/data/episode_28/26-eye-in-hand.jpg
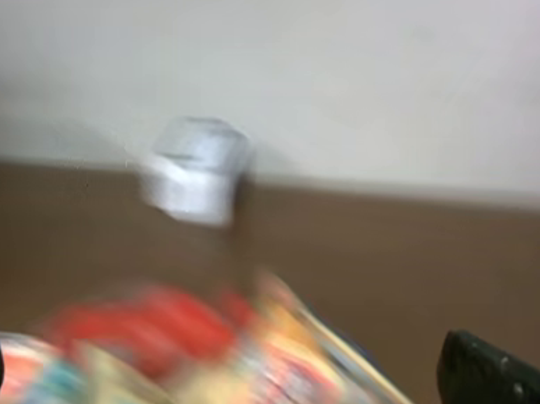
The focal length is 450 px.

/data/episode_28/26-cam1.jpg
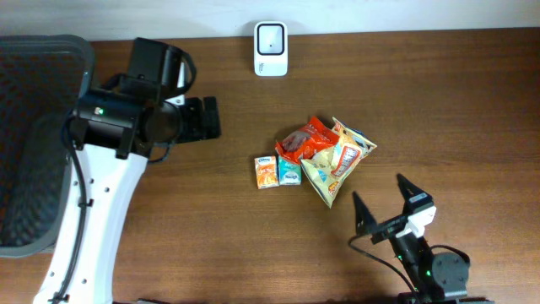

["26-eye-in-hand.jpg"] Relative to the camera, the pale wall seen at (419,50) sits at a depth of 54.8 centimeters.
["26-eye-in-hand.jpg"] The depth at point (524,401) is 7.5 centimeters.
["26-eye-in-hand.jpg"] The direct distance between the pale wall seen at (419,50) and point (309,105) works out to 14.6 centimeters.
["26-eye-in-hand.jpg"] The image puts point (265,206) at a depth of 60.6 centimeters.
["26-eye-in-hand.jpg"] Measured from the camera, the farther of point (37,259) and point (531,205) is point (531,205).
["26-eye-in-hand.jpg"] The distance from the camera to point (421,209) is 59.4 centimeters.
